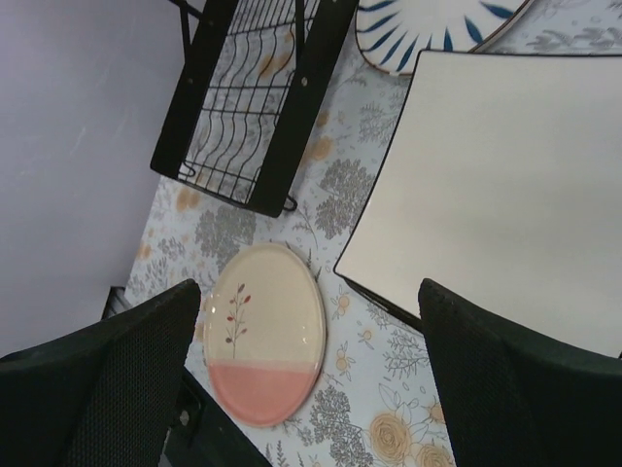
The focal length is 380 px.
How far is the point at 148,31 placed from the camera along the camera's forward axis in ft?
2.294

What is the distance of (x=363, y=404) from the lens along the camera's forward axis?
0.347 meters

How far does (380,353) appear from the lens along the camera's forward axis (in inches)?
13.63

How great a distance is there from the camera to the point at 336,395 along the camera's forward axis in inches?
14.56

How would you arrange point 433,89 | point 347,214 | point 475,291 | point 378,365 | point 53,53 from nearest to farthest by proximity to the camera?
1. point 475,291
2. point 433,89
3. point 378,365
4. point 347,214
5. point 53,53

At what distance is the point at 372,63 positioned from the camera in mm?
399

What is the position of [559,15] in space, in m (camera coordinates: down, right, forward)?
(-0.175, 0.194, 0.296)

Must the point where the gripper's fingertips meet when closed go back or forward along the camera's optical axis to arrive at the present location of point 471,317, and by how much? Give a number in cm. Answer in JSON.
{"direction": "back", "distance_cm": 4.8}

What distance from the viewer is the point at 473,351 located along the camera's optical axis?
0.318ft

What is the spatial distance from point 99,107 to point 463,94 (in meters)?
0.644

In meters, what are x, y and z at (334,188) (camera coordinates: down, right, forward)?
(-0.055, 0.026, 0.424)

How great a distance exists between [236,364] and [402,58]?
0.391m

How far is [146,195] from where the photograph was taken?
30.68 inches

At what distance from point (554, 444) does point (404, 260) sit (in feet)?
0.790

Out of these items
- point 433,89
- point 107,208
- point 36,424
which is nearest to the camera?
point 36,424

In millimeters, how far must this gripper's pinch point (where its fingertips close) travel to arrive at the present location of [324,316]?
256

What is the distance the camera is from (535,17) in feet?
1.011

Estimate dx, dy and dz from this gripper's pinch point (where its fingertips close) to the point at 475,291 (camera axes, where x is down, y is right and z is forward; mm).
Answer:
(18, 115, 113)

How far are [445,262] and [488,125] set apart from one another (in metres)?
0.104

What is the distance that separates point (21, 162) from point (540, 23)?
746 mm

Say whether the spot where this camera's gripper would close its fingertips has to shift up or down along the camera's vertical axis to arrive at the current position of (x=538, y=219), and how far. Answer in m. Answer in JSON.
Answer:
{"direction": "up", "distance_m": 0.031}

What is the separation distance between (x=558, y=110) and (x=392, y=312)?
0.620ft

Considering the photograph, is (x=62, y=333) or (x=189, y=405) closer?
(x=189, y=405)

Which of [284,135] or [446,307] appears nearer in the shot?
[446,307]

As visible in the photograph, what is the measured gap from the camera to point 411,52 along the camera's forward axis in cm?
37.7

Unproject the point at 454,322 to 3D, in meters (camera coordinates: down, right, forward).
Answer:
(0.025, 0.041, 0.110)

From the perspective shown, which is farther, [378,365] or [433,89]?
[378,365]
